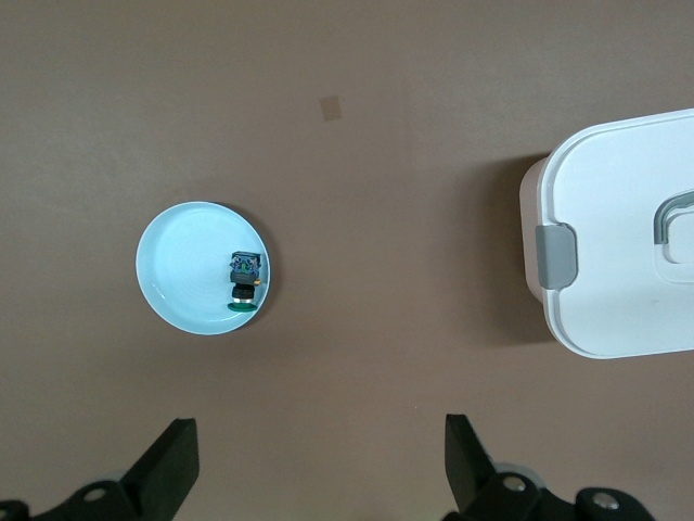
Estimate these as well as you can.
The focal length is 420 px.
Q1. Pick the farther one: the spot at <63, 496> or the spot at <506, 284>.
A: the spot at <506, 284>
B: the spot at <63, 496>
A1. B

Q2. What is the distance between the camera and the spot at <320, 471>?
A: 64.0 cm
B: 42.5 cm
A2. A

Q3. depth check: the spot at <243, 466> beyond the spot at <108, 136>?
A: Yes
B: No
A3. A

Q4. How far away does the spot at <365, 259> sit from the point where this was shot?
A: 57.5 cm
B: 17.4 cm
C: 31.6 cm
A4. A

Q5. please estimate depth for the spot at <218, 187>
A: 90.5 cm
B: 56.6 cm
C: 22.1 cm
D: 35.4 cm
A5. B

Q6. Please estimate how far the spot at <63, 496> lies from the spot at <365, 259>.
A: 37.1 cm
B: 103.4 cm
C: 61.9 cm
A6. C

